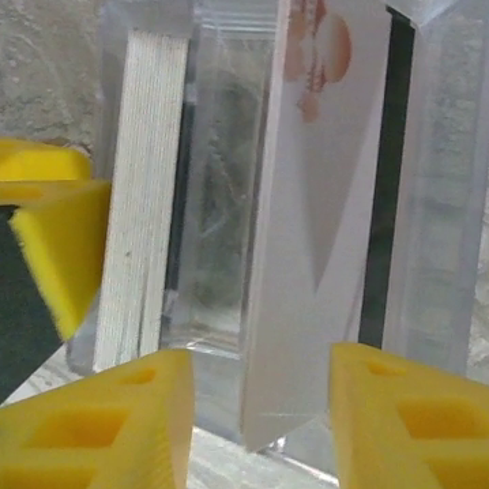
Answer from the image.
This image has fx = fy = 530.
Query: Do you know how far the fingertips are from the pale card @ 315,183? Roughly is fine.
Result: 4 cm
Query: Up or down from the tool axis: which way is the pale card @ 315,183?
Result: up
